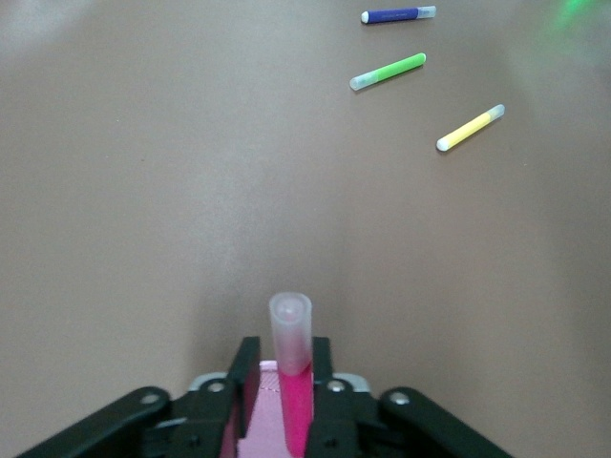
Report the depth value at the cup at (x=261, y=430). Round it. Close to 11 inches.
Report the depth value at the spot at pixel (x=429, y=342). Round it. Close to 13 inches.
Report the depth value at the pink marker at (x=295, y=382). Round it. Close to 6 inches.
Report the depth value at the spot at pixel (x=528, y=17). Round it. Close to 25 inches.
